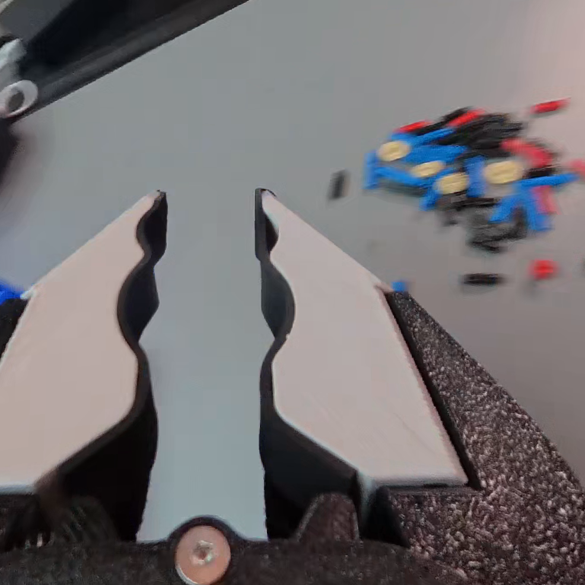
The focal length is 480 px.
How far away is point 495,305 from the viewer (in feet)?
0.795

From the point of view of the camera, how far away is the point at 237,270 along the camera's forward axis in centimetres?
27.0

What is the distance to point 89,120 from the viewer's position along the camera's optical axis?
33.6cm

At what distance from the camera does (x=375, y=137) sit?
0.939 feet

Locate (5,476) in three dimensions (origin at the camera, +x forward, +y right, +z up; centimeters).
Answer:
(6.1, -3.8, -2.4)

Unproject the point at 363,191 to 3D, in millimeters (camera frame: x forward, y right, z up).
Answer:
(275, 38, 59)

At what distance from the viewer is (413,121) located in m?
0.286

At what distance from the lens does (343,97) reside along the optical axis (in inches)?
11.86

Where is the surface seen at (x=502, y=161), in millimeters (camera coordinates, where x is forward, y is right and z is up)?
(268, 109, 73)

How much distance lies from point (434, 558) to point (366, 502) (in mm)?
10

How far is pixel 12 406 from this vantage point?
0.069 m

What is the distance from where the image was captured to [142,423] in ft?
0.235

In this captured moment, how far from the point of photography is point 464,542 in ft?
0.208
